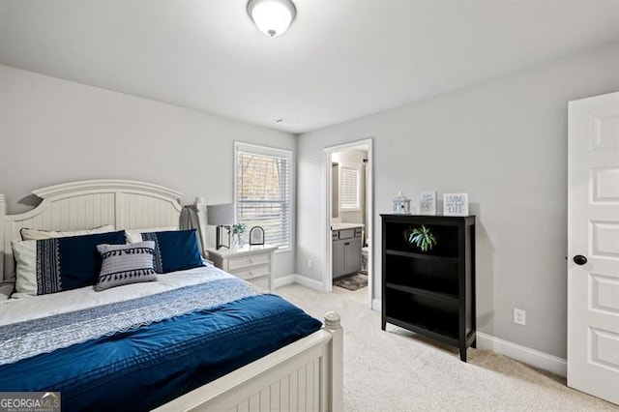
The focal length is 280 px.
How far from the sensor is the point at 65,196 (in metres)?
2.48

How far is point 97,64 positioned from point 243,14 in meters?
1.49

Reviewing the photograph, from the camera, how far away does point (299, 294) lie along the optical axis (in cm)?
398

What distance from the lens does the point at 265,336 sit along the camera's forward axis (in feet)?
4.33

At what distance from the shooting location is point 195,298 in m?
1.70

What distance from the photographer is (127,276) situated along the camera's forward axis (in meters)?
1.99

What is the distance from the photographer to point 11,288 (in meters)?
1.96

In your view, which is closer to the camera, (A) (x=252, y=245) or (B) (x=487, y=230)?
(B) (x=487, y=230)

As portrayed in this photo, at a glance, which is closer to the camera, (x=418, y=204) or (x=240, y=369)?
(x=240, y=369)

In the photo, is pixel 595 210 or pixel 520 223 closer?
pixel 595 210

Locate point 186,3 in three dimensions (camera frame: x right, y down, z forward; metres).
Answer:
(-0.71, -1.16, 1.58)

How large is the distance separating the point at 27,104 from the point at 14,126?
0.21 metres

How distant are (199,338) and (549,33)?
9.17 ft

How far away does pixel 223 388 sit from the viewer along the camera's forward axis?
1.09 metres

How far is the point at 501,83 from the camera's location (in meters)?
2.47

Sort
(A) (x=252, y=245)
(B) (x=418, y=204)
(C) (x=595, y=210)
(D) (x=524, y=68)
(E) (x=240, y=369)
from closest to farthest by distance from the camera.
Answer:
(E) (x=240, y=369) → (C) (x=595, y=210) → (D) (x=524, y=68) → (B) (x=418, y=204) → (A) (x=252, y=245)

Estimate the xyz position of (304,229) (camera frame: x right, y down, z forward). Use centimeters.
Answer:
(-9, 38, 445)

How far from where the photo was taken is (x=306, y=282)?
4391mm

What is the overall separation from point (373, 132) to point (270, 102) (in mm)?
1339

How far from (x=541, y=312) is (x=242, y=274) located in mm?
2861

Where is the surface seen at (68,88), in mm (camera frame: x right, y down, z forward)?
(-2259, -1100, 2582)

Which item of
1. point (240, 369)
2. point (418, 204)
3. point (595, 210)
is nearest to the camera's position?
point (240, 369)

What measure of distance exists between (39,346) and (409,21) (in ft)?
8.26
